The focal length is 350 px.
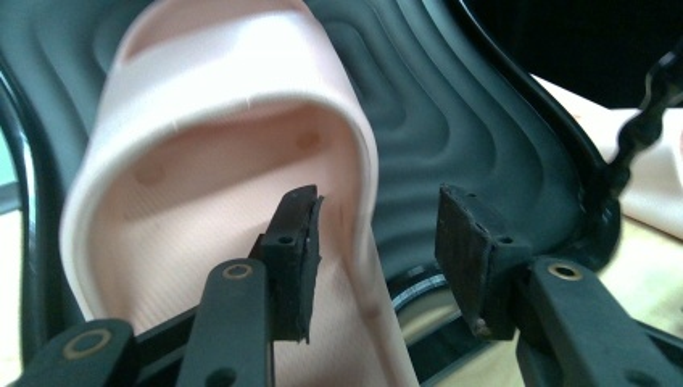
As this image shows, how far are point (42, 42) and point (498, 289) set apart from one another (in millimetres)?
253

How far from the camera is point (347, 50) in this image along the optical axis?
22.4 cm

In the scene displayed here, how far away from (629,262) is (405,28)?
0.25 metres

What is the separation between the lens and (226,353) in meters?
0.05

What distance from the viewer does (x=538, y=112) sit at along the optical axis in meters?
0.20

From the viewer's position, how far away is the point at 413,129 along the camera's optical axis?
0.661 ft

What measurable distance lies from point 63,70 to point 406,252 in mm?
207

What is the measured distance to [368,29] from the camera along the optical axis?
0.23 m

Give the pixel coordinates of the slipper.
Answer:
[200, 162]

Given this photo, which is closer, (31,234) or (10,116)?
(31,234)

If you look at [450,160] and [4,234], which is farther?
[4,234]

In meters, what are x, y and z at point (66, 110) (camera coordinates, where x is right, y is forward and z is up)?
(-0.143, 0.180, 0.043)

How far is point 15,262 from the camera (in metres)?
0.29

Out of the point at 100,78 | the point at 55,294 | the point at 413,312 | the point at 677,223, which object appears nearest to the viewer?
the point at 55,294

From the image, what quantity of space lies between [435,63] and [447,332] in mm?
178

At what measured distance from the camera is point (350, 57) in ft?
0.73

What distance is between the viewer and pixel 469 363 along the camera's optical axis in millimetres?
231

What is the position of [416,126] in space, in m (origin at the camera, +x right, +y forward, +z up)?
(0.043, 0.202, 0.039)
